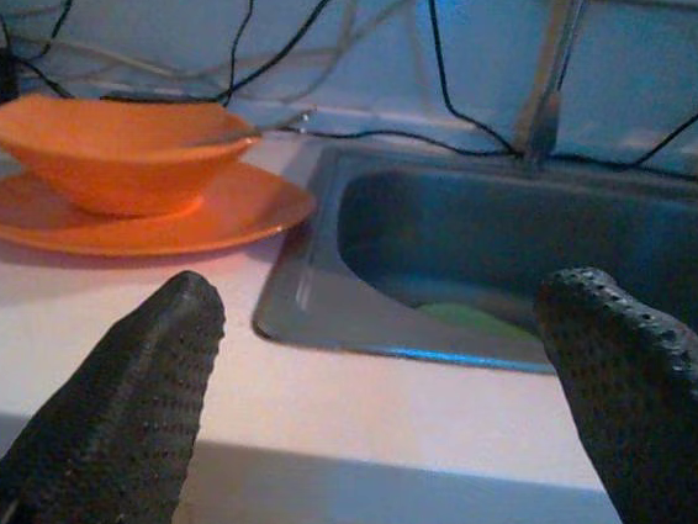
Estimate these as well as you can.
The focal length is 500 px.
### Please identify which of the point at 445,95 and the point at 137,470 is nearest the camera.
point at 137,470

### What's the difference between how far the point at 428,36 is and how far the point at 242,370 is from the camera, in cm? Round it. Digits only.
37

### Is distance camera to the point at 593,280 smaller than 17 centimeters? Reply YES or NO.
YES

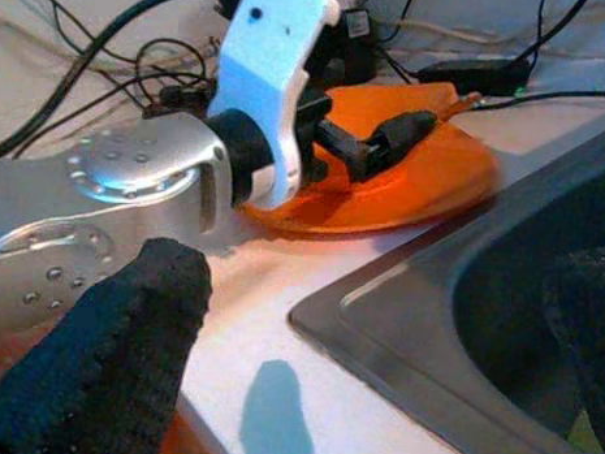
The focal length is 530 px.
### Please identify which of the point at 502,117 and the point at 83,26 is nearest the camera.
point at 502,117

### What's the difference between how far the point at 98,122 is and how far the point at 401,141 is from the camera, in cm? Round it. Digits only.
51

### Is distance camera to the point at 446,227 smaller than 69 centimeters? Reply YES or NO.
YES

